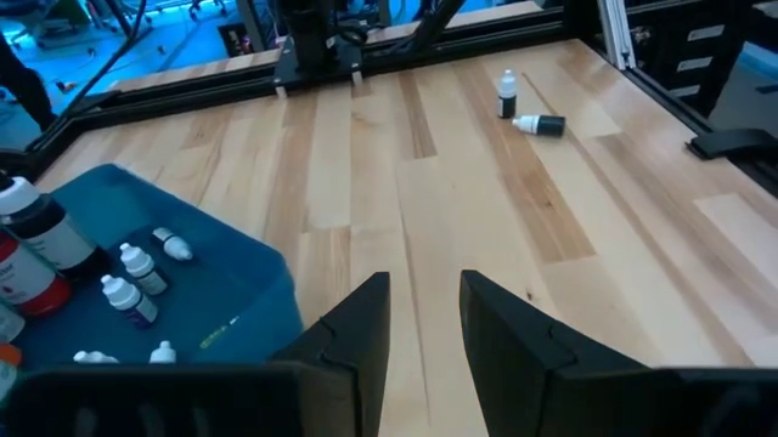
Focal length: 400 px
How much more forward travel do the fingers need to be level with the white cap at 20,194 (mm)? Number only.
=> 177
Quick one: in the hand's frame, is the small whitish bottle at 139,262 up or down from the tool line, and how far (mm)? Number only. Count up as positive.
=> -75
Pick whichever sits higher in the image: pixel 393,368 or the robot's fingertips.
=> the robot's fingertips
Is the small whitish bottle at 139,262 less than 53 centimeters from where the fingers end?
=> yes
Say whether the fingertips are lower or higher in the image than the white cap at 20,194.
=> lower
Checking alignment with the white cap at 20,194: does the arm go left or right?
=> left
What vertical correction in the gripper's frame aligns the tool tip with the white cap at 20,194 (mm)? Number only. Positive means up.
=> -23
